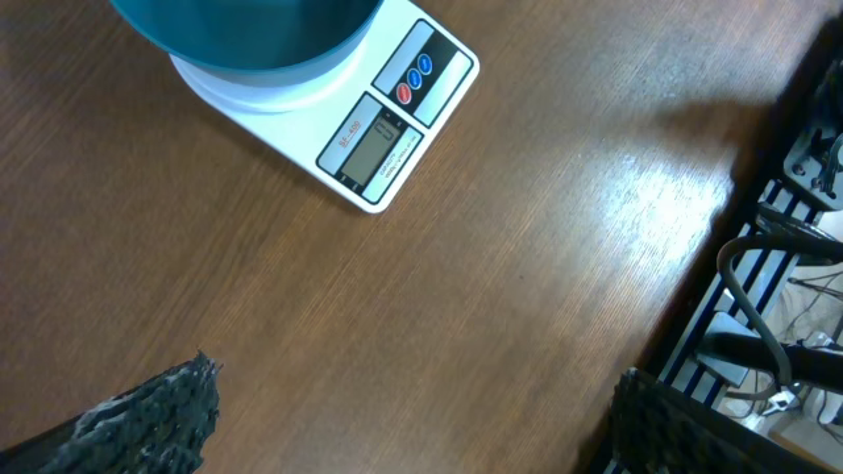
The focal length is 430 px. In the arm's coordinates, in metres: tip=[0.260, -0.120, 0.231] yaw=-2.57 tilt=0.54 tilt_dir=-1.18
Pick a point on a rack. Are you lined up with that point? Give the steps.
Rack: pixel (777, 263)
Spot straight below the gripper: (387, 302)
Gap right in the picture: about 0.340 m
Gap up in the picture: about 0.033 m
Picture right, in the arm's axes = (cos(yaw), sin(yaw)) = (cos(-2.57), sin(-2.57)) = (-0.841, -0.541)
Picture up, in the arm's axes = (-sin(yaw), cos(yaw)) = (0.541, -0.841)
Move = gap right * picture right + gap up * picture up = 0.340 * (-0.841, -0.541) + 0.033 * (0.541, -0.841) = (-0.268, -0.212) m
Goal = tip + move = (0.260, -0.120) + (-0.268, -0.212) = (-0.008, -0.332) m
Distance to move = sqrt((-0.268)^2 + (-0.212)^2) = 0.342 m
Lined up (within 0.02 m)? 0.342 >= 0.02, so no
